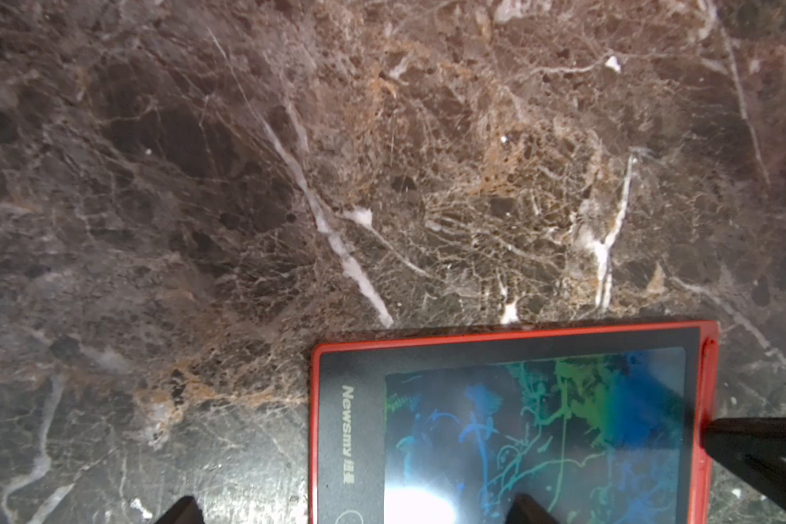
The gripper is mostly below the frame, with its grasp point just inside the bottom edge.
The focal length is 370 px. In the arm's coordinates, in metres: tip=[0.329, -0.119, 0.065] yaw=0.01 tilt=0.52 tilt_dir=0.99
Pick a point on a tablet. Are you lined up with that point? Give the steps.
Tablet: pixel (454, 423)
Going straight down, the gripper lands at: (317, 447)
Offset right in the picture ≈ 0.058 m
Offset up in the picture ≈ 0.003 m
Picture right, in the arm's axes = (cos(yaw), sin(yaw)) = (cos(0.01), sin(0.01)) = (1.000, 0.010)
Picture up, in the arm's axes = (-sin(yaw), cos(yaw)) = (-0.010, 1.000)
Move = offset right · picture right + offset up · picture up = 0.058 · (1.000, 0.010) + 0.003 · (-0.010, 1.000) = (0.058, 0.004) m
Goal = tip + move = (0.329, -0.119) + (0.058, 0.004) = (0.387, -0.115) m
Length of the move = √(0.058² + 0.004²) = 0.058 m
Lined up (within 0.02 m)? 0.058 ≥ 0.02, so no
